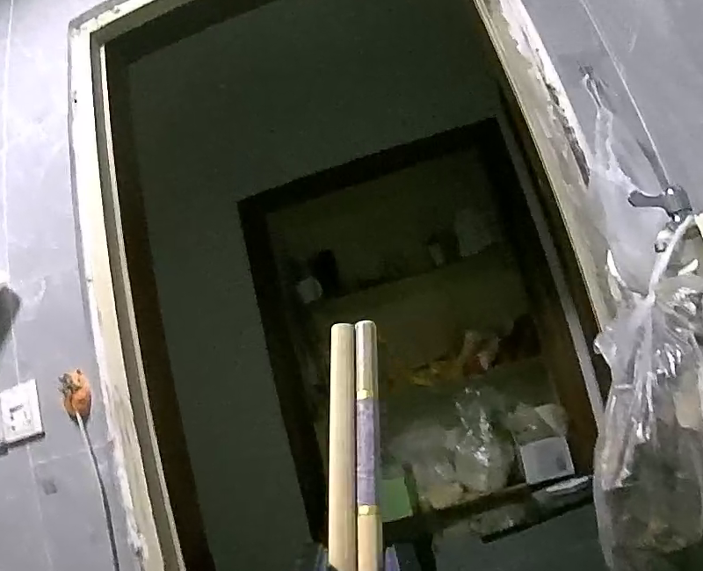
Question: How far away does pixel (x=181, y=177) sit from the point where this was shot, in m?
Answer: 2.31

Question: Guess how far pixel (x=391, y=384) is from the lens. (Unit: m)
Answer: 2.08

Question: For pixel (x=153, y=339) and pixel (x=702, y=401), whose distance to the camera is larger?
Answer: pixel (x=153, y=339)

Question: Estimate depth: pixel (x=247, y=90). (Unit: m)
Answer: 2.07

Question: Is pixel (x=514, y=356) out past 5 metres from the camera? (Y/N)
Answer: N.

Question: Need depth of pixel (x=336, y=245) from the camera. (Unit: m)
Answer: 2.26

